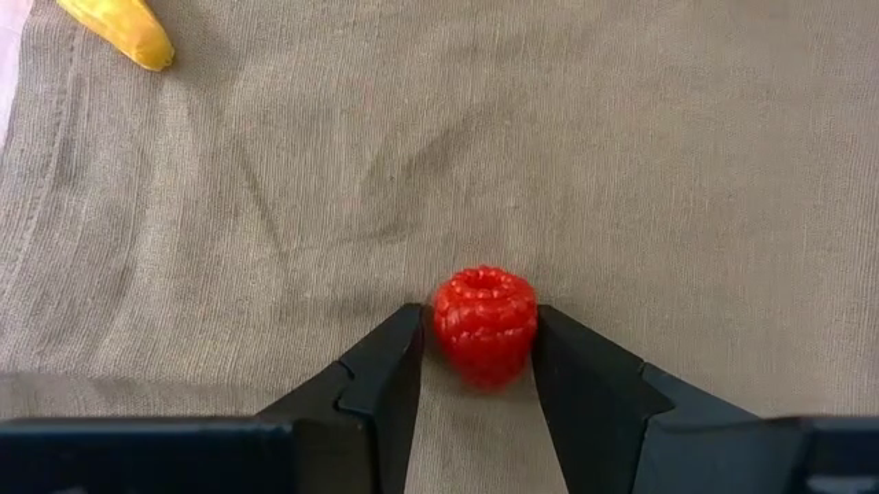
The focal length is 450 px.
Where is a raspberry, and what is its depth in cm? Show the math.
Position in the image: (484, 301)
Endpoints: (484, 266), (484, 390)
Size in the image = 390 - 266 = 124 px
Actual size: about 2.8 cm
Distance from the camera = focal length * actual size / size in the image = 450 * 2.8 / 124 = 10.2 cm
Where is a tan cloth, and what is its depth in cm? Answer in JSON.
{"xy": [618, 146], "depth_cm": 11.2}
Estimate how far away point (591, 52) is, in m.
0.113
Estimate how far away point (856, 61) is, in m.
0.119
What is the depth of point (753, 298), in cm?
11.4
